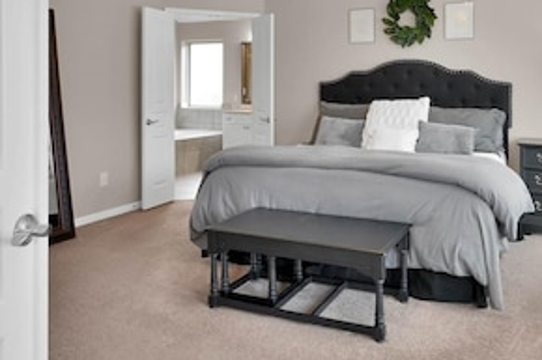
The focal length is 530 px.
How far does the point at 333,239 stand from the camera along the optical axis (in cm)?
264

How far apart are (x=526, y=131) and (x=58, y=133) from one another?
153 inches

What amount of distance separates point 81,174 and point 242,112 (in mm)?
3053

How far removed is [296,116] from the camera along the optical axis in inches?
217

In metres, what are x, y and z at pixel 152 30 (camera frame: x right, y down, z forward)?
(-1.11, -1.45, 5.09)

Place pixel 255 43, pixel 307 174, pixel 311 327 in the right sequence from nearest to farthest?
pixel 311 327 < pixel 307 174 < pixel 255 43

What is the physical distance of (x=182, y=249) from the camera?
161 inches

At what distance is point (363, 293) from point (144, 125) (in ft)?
9.67

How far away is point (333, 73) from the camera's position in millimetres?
5253

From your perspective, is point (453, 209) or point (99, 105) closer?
point (453, 209)

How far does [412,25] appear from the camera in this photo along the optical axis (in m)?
4.79

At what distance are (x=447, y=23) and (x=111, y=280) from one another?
3.48m

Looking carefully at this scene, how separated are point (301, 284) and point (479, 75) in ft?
8.75

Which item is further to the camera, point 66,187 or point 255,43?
point 255,43

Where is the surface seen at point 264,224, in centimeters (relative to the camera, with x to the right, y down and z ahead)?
(-2, 23, 293)

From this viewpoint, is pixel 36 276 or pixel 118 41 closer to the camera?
pixel 36 276

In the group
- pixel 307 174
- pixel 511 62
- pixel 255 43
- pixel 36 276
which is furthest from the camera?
pixel 255 43

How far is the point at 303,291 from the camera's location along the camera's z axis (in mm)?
3187

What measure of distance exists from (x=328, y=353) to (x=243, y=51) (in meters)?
6.10

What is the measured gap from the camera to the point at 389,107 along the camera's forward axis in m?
4.45

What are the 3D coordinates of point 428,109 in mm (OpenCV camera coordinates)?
(1386, -622, 4438)

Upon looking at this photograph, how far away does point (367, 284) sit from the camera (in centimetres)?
313

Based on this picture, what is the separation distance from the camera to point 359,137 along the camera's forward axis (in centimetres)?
454
